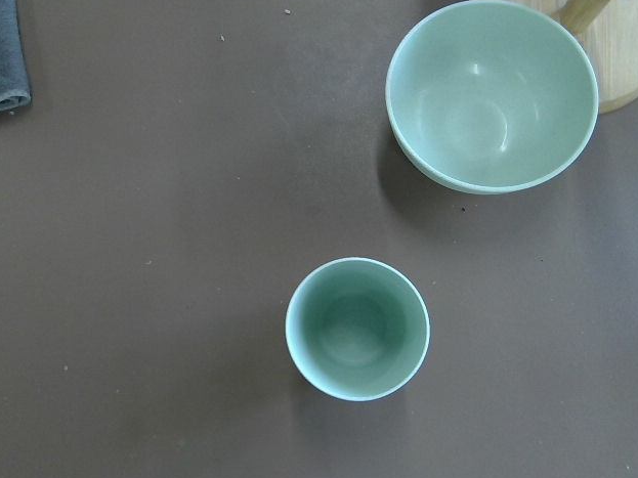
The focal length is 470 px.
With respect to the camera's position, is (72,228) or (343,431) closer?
(343,431)

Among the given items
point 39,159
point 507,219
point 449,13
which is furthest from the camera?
point 39,159

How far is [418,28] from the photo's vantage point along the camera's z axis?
0.31 metres

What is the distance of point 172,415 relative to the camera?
1.090ft

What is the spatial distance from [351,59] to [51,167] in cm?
25.0

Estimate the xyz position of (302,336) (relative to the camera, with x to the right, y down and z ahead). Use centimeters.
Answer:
(-1.0, 5.9, 28.7)

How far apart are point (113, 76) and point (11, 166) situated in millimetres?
106

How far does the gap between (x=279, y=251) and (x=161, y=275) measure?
8.9 centimetres

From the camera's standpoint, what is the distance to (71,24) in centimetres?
39.4

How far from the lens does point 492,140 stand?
0.35 m

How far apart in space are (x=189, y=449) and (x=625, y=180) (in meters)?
0.37

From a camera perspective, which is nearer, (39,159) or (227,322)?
(227,322)

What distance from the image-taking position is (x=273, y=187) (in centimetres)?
35.8

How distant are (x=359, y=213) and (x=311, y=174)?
47 mm

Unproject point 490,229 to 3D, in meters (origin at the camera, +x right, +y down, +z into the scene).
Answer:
(0.124, -0.007, 0.344)

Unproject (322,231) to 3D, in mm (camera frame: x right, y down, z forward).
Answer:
(2, -5, 350)

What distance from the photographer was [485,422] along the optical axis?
0.32 m

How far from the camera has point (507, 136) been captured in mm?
344

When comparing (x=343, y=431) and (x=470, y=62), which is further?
(x=470, y=62)

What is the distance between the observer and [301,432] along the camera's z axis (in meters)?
0.33

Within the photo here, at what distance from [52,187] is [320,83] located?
22.3cm

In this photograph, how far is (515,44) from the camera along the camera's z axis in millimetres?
327

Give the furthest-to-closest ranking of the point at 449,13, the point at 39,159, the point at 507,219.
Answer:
the point at 39,159, the point at 507,219, the point at 449,13
